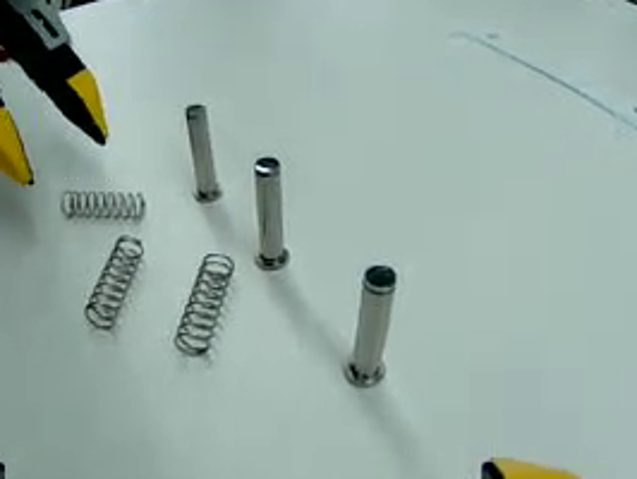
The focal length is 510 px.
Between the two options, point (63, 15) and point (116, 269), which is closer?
point (116, 269)

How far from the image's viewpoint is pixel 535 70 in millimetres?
483

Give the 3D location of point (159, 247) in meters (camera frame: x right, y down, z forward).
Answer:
(-0.088, 0.005, 0.270)

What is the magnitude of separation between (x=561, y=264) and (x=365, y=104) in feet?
0.693

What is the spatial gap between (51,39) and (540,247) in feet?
1.068

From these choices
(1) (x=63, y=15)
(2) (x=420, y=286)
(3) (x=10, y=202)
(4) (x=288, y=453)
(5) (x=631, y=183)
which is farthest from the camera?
(1) (x=63, y=15)

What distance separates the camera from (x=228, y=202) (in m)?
0.301

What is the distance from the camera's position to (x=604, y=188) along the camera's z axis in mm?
323

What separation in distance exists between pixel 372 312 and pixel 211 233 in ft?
0.429

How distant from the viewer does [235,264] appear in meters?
0.261

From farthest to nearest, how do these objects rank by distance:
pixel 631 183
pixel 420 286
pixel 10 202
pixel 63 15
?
pixel 63 15
pixel 631 183
pixel 10 202
pixel 420 286

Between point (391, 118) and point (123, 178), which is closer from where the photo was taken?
point (123, 178)

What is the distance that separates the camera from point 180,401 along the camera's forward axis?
0.199 meters

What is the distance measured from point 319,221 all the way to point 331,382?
0.352ft

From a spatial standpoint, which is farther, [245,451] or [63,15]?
[63,15]

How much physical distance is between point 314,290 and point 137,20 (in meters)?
0.539

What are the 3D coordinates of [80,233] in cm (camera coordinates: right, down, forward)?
(-14.1, -0.3, 27.8)

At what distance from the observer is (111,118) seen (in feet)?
1.276

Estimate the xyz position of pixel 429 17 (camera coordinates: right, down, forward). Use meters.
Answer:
(0.152, -0.284, 0.601)

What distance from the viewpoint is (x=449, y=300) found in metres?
0.246

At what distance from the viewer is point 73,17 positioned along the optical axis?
0.656m

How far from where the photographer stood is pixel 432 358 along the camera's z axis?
22.0cm

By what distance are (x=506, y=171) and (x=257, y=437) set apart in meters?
0.246
